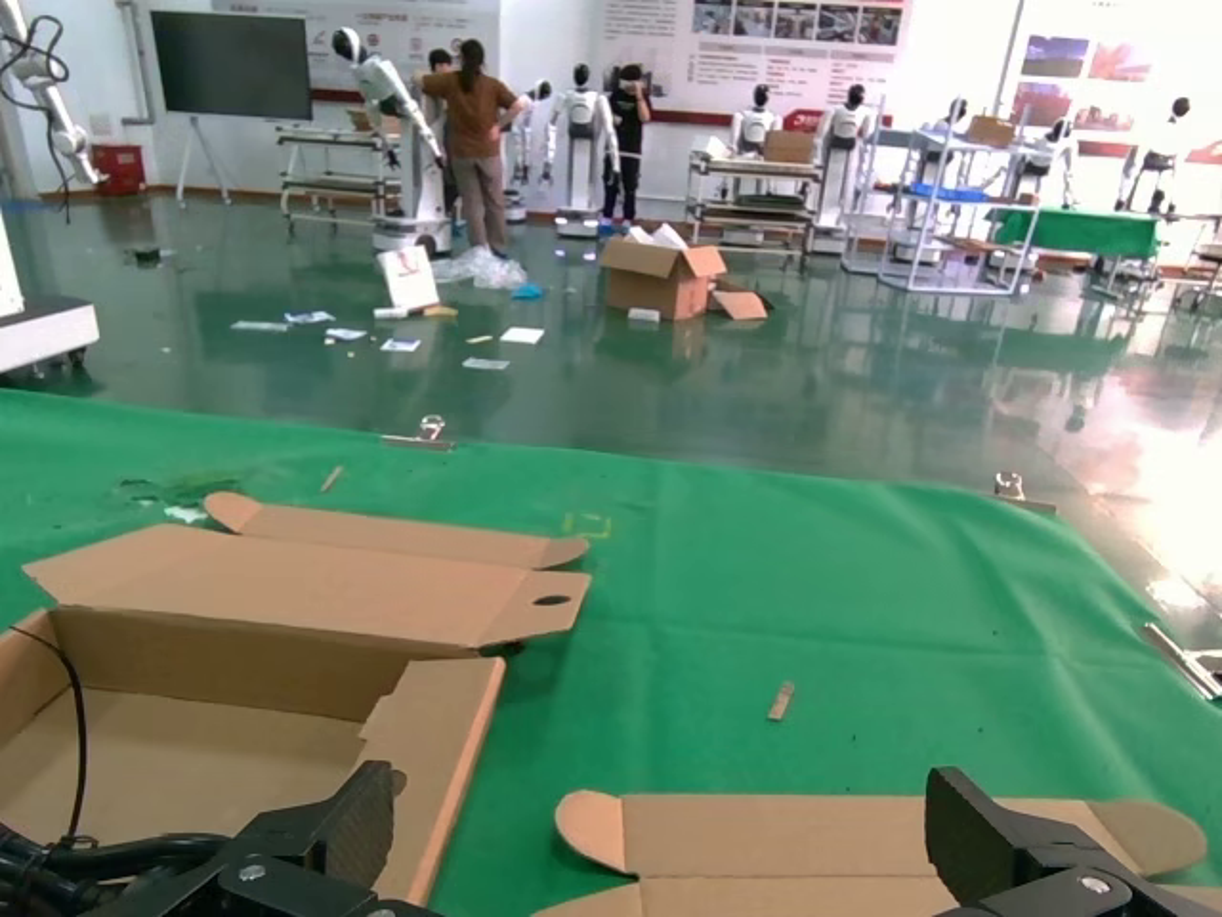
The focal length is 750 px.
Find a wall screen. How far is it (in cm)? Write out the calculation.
Pixel: (235, 65)
Endpoints: (156, 61), (307, 69)
Size in pixels = √((307 - 156)² + (69 - 61)²) = 151 px
Physical size ≈ 112.3 cm
Depth = focal length × physical size / size in pixels = 750 × 112.3 / 151 = 557.8 cm
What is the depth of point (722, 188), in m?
5.434
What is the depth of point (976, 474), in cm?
260.4
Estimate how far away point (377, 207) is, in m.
5.343
